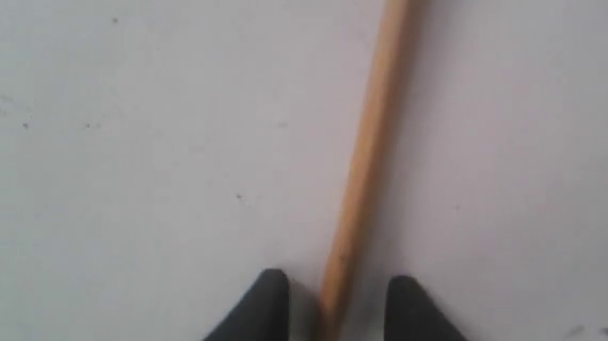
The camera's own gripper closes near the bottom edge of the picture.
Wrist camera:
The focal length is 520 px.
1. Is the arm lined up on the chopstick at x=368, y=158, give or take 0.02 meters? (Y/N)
N.
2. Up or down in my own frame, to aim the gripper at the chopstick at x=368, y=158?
Up.
